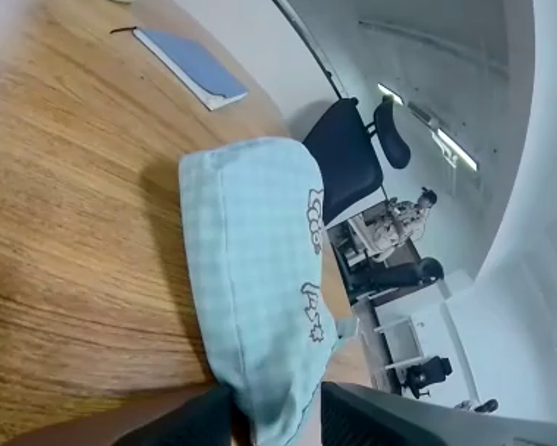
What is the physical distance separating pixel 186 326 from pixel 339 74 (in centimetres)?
624.9

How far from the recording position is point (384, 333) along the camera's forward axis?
11.630ft

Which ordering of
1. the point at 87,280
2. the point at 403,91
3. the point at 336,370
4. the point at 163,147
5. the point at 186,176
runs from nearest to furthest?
the point at 87,280 < the point at 186,176 < the point at 163,147 < the point at 336,370 < the point at 403,91

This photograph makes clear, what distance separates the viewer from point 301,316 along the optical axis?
110 millimetres

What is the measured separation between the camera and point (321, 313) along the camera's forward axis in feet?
0.479

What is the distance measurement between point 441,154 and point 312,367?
525.4cm

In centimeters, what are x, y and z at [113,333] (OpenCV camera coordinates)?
(-6.6, 4.0, 6.7)

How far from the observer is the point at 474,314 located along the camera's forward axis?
280.6 cm

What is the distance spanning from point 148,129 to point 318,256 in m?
0.153

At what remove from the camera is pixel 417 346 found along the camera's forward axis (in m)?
3.081

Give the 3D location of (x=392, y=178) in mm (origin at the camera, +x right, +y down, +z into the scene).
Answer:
(2481, -1060, 4660)

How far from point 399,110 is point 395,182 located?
1.880m

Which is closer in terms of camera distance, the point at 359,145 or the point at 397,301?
the point at 359,145

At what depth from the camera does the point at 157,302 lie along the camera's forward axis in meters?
0.091

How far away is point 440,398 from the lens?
2376mm

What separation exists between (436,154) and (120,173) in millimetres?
5491

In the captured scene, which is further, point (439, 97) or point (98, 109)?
point (439, 97)

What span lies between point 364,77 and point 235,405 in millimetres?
6414

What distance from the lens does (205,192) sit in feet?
0.337

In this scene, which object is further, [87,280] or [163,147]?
[163,147]

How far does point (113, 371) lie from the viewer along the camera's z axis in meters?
0.058

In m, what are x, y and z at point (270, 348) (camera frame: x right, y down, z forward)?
(-0.004, 0.060, 0.094)

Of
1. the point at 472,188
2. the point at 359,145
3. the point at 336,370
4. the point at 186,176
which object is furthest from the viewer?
the point at 472,188
